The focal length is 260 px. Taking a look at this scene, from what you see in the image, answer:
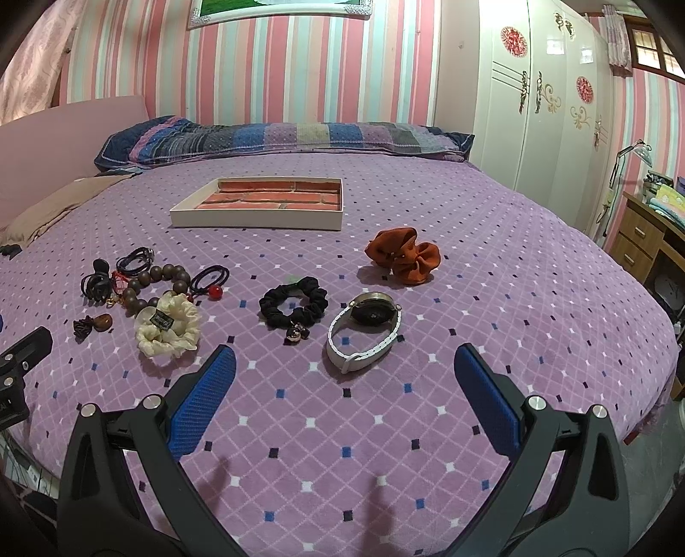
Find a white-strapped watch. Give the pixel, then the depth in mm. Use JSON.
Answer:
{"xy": [366, 332], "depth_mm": 246}

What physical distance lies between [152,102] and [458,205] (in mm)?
2277

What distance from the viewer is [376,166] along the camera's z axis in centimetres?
97.2

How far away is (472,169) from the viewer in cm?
115.8

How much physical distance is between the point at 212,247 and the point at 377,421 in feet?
1.078

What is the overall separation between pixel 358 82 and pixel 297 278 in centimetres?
184.2

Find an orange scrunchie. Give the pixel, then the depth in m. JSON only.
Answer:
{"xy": [405, 255], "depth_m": 0.289}

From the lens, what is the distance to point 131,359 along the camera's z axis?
0.617 ft

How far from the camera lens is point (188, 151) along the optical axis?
1092 millimetres

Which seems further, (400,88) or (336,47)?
(400,88)

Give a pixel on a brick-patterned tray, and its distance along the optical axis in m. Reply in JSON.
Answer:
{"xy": [257, 223], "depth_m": 0.433}

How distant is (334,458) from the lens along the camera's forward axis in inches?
6.06

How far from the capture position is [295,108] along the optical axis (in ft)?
5.235

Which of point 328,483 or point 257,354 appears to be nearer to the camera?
point 328,483

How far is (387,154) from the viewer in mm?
1241

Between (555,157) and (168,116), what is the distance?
278.2cm

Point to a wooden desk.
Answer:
[647,240]

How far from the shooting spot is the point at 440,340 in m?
0.235

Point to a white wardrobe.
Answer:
(544,99)

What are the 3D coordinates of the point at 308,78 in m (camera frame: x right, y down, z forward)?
(-0.235, -1.359, 1.480)

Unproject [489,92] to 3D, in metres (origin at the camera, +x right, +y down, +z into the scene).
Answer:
(0.843, -1.031, 1.073)

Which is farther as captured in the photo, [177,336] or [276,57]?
[276,57]

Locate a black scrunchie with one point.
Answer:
(294, 302)
